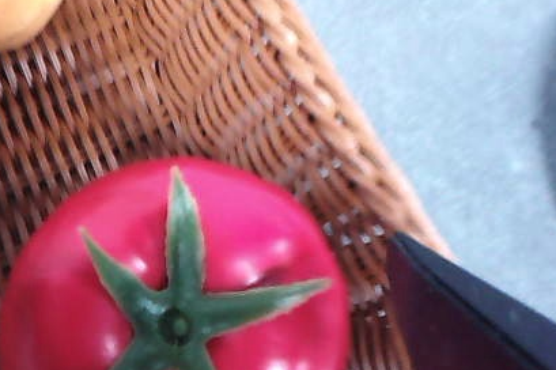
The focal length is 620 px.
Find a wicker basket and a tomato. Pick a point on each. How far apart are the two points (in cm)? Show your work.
Wicker basket: pixel (177, 49), depth ~ 20.9 cm
Tomato: pixel (68, 328), depth ~ 12.6 cm
Difference across the image ~ 6.7 cm
Depth difference = 20.9 - 12.6 = 8.3 cm
Total distance = sqrt(difference across the image**2 + depth difference**2) = sqrt(6.7**2 + 8.3**2) = 10.7 cm
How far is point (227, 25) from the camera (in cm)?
19.0
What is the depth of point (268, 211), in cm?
14.2
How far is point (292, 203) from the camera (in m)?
0.15
